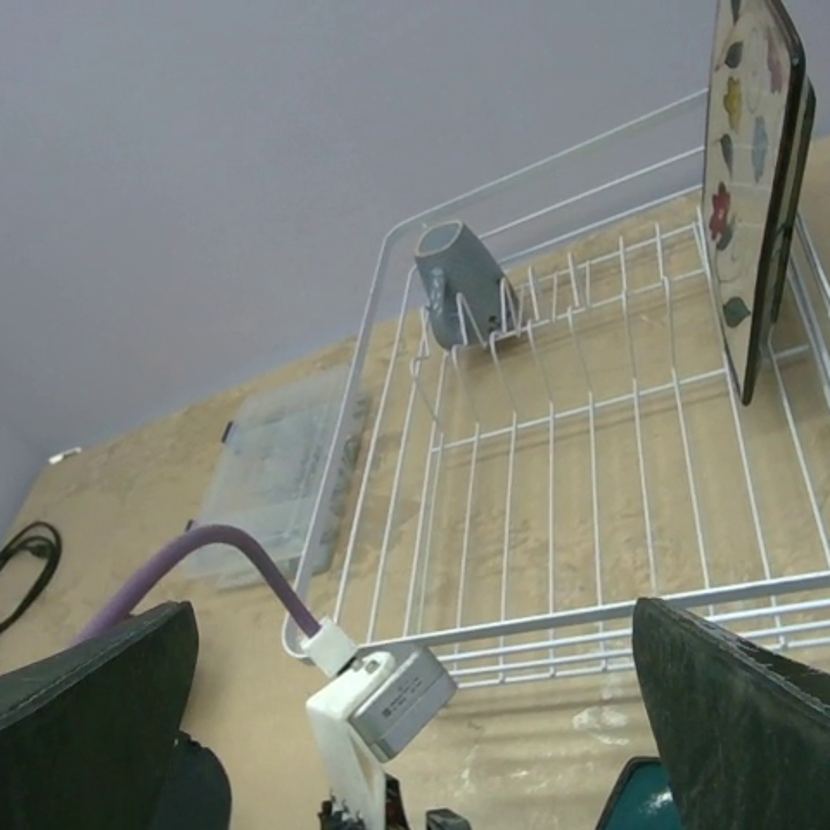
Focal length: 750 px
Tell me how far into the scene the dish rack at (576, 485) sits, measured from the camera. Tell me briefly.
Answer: Roughly 51.9 centimetres from the viewpoint.
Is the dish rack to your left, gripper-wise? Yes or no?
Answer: no
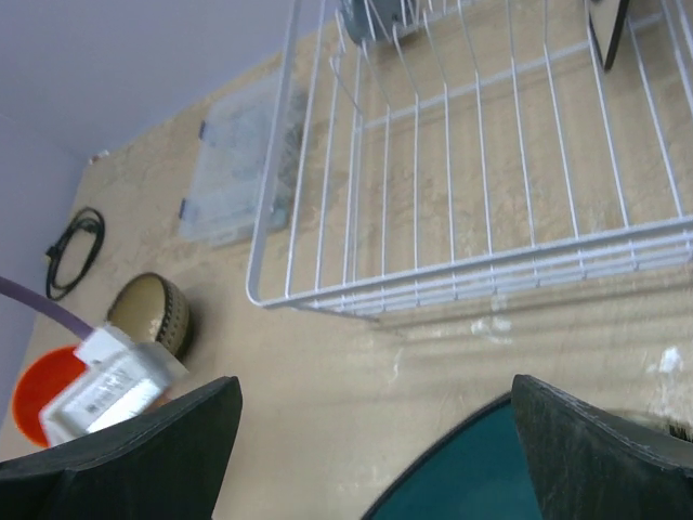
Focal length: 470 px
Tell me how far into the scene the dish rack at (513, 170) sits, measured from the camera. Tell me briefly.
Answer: Roughly 38.6 centimetres from the viewpoint.
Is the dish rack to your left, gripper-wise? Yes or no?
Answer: no
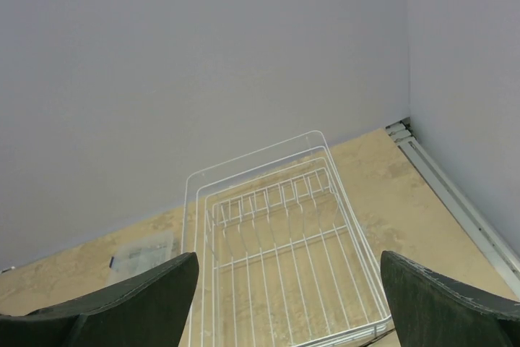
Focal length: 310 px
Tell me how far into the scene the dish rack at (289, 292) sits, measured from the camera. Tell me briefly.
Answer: Roughly 56.0 centimetres from the viewpoint.
